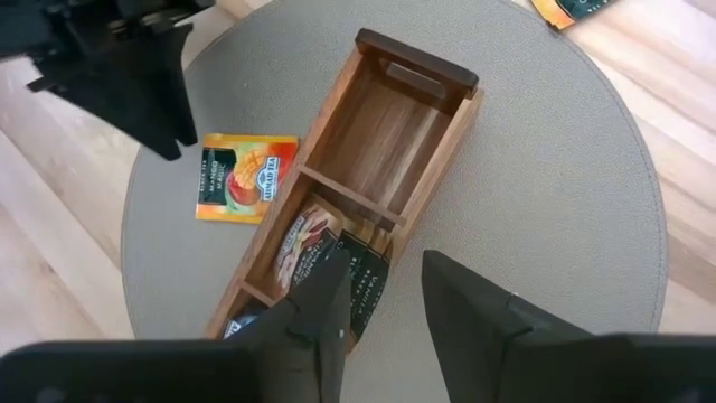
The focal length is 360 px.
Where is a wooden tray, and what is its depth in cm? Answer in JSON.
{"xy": [398, 111], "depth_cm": 24.1}
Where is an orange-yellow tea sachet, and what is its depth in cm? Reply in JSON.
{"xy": [247, 161], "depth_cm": 27.0}
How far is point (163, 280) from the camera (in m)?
0.283
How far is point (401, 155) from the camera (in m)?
0.240
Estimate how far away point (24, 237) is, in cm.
32.0
